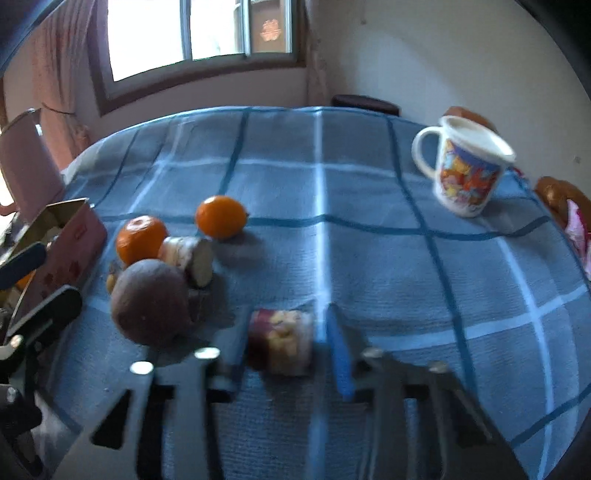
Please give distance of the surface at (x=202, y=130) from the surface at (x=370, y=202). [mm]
The actual distance between the surface at (x=202, y=130) and the surface at (x=370, y=202) is close to 253 mm.
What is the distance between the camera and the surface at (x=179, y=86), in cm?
The surface at (x=179, y=86) has a depth from the camera of 93.8 cm.
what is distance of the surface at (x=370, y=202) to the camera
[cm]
The distance between the lens and the surface at (x=370, y=202) is 21.4 cm.
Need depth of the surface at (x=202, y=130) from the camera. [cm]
Seen from the camera, the surface at (x=202, y=130) lies at a depth of 28.0 cm.
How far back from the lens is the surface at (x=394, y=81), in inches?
From the lens, the surface at (x=394, y=81) is about 61.2 in away.
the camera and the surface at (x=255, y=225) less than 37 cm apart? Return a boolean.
True
